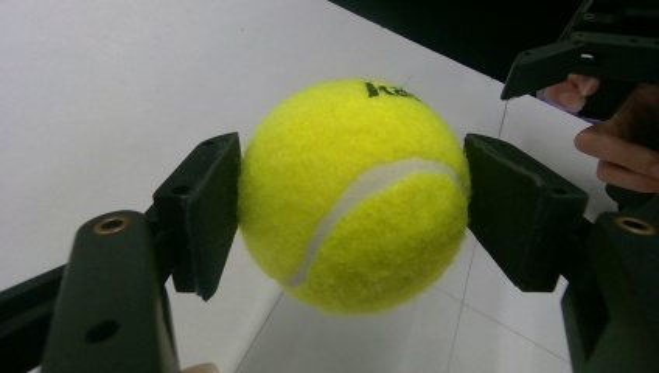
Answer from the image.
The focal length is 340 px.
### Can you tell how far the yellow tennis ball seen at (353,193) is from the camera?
0.065 m

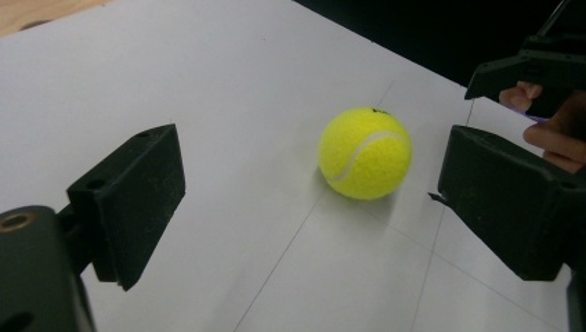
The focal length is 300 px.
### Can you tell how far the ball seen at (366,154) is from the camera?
0.190 m

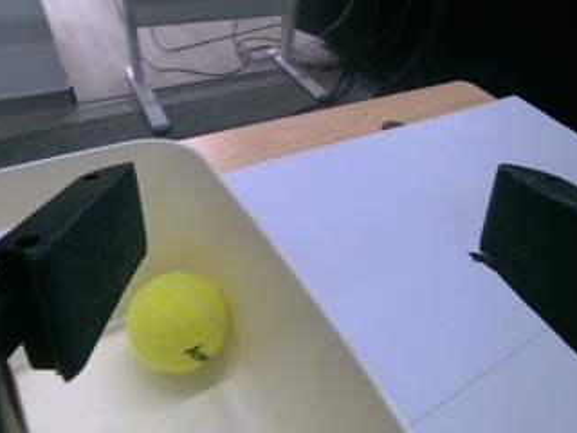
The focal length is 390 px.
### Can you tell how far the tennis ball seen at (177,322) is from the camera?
0.243 m

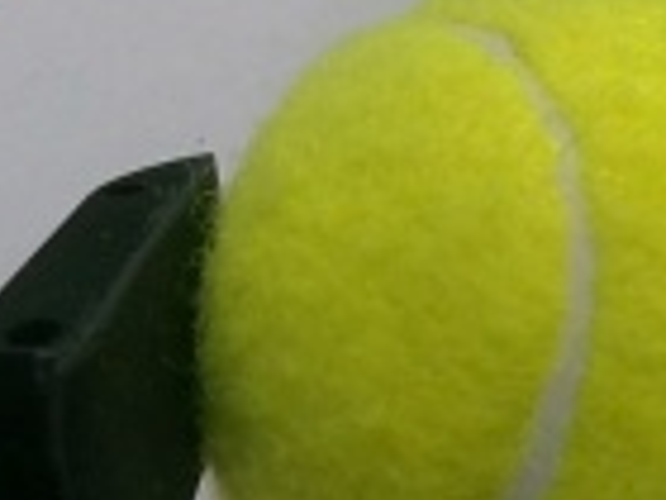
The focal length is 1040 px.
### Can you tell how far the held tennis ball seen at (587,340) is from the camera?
0.057 m

